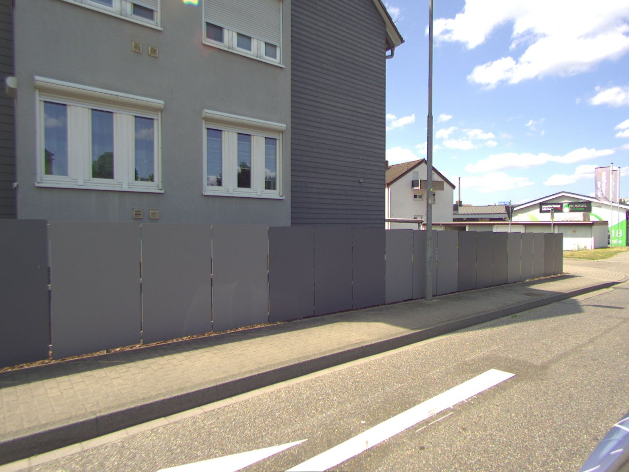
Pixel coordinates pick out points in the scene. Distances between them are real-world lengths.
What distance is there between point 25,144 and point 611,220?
44.5 meters

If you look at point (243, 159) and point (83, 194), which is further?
point (243, 159)

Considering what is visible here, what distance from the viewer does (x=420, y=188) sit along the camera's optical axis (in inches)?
1991

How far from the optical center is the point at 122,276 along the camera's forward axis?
4.50 metres

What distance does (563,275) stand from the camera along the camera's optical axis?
13.2 meters

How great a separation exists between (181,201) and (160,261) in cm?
228

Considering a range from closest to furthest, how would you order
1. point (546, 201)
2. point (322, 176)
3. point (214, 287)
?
1. point (214, 287)
2. point (322, 176)
3. point (546, 201)

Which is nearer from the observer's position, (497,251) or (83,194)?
(83,194)

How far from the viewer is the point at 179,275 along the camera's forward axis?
16.2 feet

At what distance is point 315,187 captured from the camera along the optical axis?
1024 centimetres

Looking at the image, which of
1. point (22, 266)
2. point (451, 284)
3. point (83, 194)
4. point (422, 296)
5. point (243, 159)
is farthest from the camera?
point (451, 284)

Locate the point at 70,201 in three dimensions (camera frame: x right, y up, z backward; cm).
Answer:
(-365, 49, -582)

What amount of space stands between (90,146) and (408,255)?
5983mm

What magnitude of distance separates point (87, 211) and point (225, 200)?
7.50ft

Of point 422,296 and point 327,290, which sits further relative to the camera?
point 422,296

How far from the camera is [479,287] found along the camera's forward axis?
10.1 meters

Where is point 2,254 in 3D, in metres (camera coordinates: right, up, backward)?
(-3.04, -0.17, -3.80)

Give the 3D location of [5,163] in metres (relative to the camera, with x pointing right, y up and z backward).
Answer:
(-4.98, 1.13, -6.27)

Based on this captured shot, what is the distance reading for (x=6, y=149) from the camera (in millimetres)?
6246

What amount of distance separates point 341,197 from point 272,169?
3.13 metres

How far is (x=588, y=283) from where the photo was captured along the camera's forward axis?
36.8ft

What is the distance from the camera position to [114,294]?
4434mm

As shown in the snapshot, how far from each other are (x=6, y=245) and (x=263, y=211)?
457 centimetres
